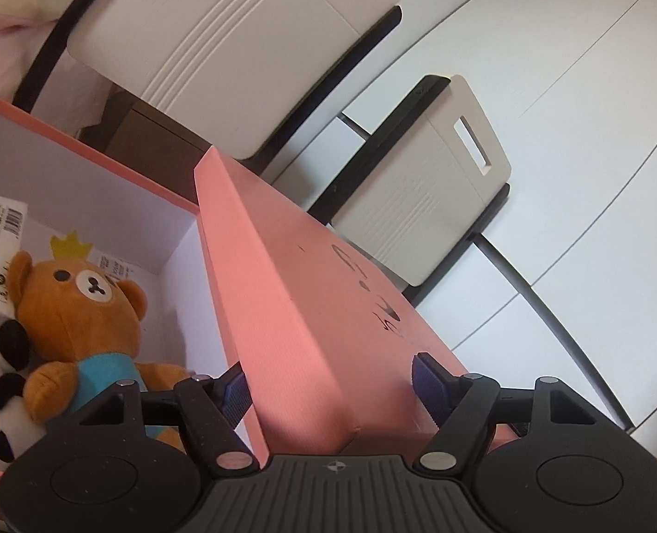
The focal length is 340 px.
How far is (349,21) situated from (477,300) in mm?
532

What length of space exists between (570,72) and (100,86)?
1.165 m

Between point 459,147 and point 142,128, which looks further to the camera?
point 142,128

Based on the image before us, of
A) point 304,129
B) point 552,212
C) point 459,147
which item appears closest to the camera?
point 459,147

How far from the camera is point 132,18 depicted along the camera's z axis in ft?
0.818

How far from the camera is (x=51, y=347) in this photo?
165 mm

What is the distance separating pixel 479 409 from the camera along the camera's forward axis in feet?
0.259

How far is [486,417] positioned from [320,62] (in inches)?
16.19

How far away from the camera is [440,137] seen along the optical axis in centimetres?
50.7

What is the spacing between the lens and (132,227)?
0.339 metres

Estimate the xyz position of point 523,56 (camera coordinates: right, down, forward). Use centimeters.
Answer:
(58.0, -64.1, 77.6)

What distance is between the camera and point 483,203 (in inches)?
25.18

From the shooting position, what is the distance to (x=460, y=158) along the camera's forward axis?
550mm

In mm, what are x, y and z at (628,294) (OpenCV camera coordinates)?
(519, 44, 429)

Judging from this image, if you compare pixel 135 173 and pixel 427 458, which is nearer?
pixel 427 458

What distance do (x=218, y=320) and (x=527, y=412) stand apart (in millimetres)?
237

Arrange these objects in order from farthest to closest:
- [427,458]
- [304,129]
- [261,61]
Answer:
[304,129]
[261,61]
[427,458]

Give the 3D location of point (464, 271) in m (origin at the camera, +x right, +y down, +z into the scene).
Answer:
(0.278, 0.009, 0.674)

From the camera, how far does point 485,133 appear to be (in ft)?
1.788

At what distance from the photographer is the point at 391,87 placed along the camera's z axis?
113.2 cm

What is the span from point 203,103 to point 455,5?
1.353 m

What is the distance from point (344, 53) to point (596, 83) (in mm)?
720

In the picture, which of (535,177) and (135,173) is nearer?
(135,173)
